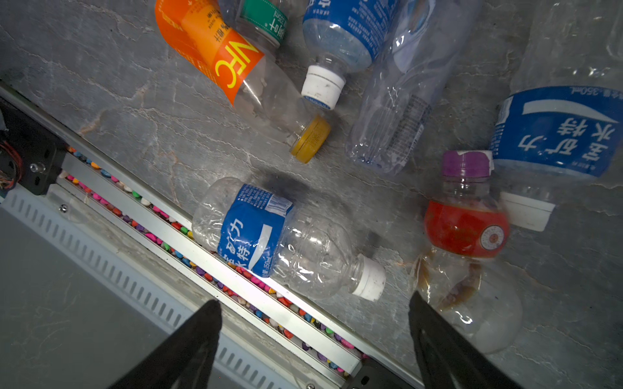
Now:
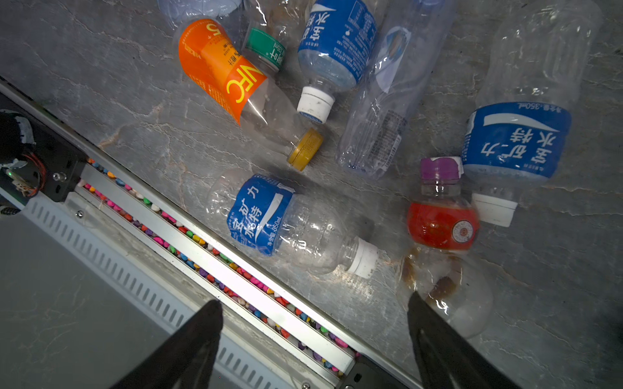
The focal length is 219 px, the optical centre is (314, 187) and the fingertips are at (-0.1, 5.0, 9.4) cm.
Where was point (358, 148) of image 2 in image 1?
[374, 140]
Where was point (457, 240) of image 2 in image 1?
[485, 246]
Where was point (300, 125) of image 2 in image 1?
[305, 111]
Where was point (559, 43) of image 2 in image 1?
out of view
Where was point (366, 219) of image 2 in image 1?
[377, 217]
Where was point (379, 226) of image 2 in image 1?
[391, 225]
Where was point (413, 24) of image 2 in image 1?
out of view
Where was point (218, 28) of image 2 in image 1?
out of view
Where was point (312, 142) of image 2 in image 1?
[319, 132]
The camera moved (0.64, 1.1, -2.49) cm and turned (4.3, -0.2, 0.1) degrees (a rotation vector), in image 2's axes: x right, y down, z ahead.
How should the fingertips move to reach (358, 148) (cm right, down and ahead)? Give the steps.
Match in image 1: (374, 140)
Lens distortion: small
Corrected for the turn = (374, 140) rotated by (-4.3, 0.2, -0.1) degrees = (374, 157)
Parallax in x = 374 - 358 = 16 px
Pixels from centre = 374 - 314 = 60 px
Depth = (focal length * move right - pixels from centre * move ahead) / parallax = (219 * 0.64 - 60 * (-2.49)) / 16 = (140.16 - (-149.4)) / 16 = 289.56 / 16 = 18.1 cm
Right of the camera ~ 3.6 cm
Down from the camera ~ -3.0 cm
Offset = (right, down, depth) - fingertips = (3.6, -3.0, 18.1) - (-0.1, 5.0, 9.4) = (3.7, -8.0, 8.7) cm
Would the fingertips close on that exact spot? no
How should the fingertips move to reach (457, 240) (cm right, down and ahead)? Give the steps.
Match in image 1: (485, 246)
Lens distortion: small
Corrected for the turn = (485, 246) rotated by (-4.3, 0.2, -0.1) degrees = (490, 264)
Parallax in x = 490 - 457 = 33 px
Pixels from centre = 490 - 314 = 176 px
Depth = (focal length * move right - pixels from centre * move ahead) / parallax = (219 * 0.64 - 176 * (-2.49)) / 33 = (140.16 - (-438.24)) / 33 = 578.4 / 33 = 17.5 cm
Right of the camera ~ 11.4 cm
Down from the camera ~ 4.0 cm
Offset = (right, down, depth) - fingertips = (11.4, 4.0, 17.5) - (-0.1, 5.0, 9.4) = (11.5, -1.0, 8.1) cm
Would the fingertips close on that exact spot? no
